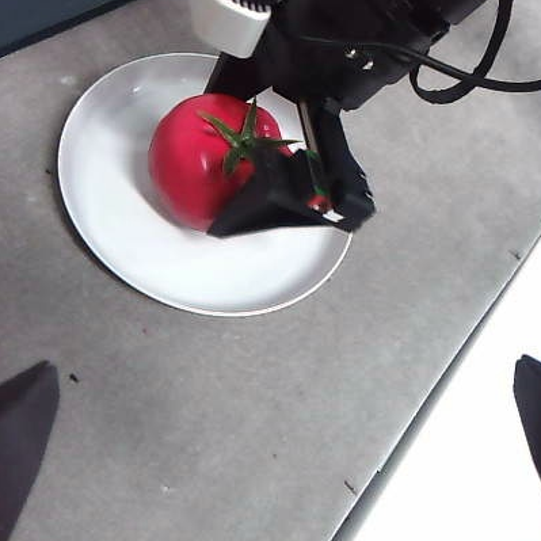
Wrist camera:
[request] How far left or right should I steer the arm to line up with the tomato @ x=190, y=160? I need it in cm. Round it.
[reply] Roughly 5 cm left.
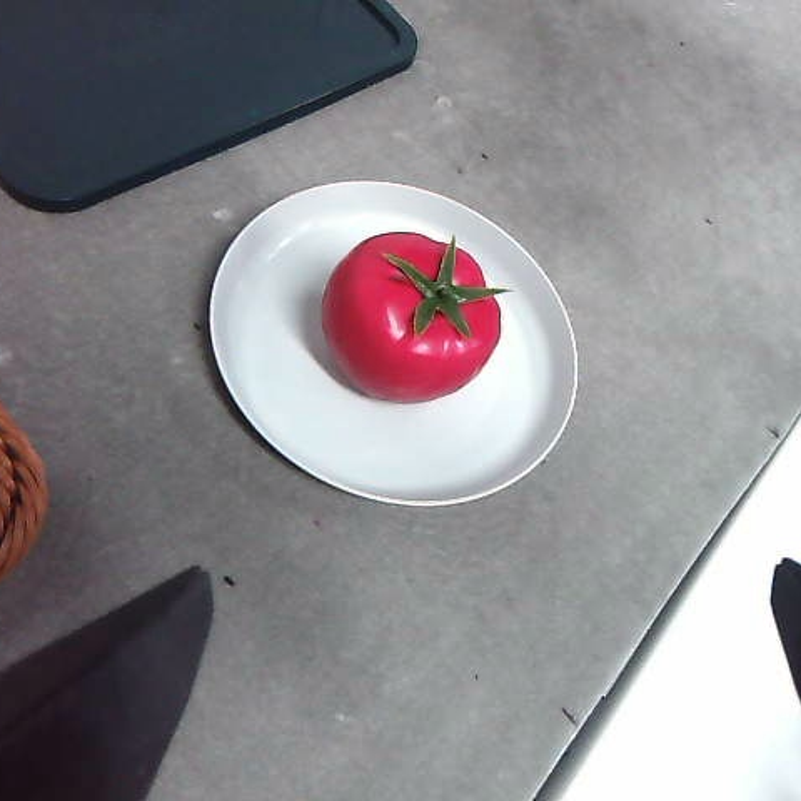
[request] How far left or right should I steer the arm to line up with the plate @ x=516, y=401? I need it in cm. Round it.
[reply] Roughly 1 cm right.
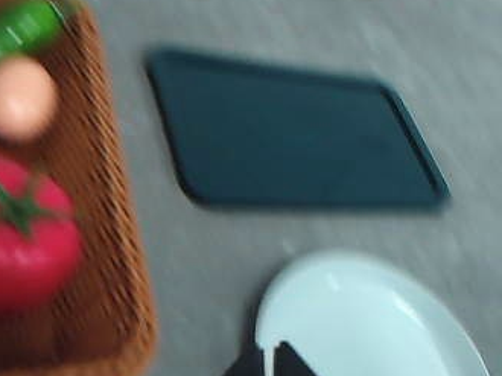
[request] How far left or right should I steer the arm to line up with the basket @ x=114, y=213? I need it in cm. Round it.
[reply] Roughly 8 cm left.
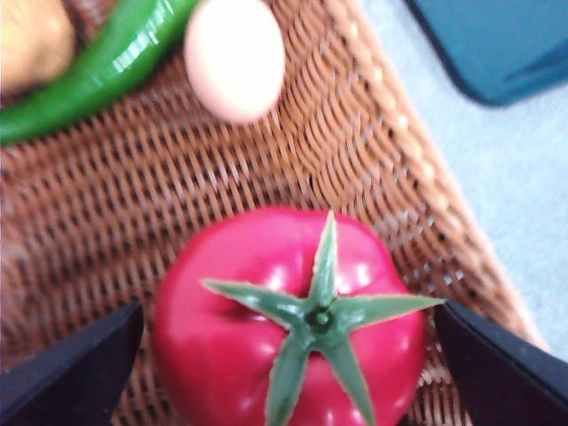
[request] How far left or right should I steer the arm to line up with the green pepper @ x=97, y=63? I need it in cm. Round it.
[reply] Roughly 8 cm left.
